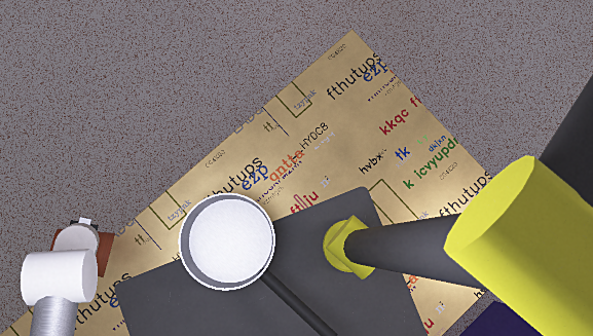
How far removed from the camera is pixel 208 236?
112.3cm

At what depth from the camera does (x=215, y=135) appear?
2.041m

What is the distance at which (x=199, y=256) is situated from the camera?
111.8 centimetres

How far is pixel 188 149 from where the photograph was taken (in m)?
2.032

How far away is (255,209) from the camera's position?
1132 mm

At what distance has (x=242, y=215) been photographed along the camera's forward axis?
3.706ft

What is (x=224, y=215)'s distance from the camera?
112.8 centimetres

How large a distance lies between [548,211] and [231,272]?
875 millimetres

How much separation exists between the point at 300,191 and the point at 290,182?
27mm

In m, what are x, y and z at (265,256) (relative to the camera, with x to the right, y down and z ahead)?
(-0.060, 0.170, 1.123)

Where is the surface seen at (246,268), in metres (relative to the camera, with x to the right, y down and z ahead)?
(-0.097, 0.192, 1.119)

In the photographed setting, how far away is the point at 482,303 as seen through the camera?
201.1cm

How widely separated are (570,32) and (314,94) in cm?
143.1

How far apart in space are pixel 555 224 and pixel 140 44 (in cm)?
195.7
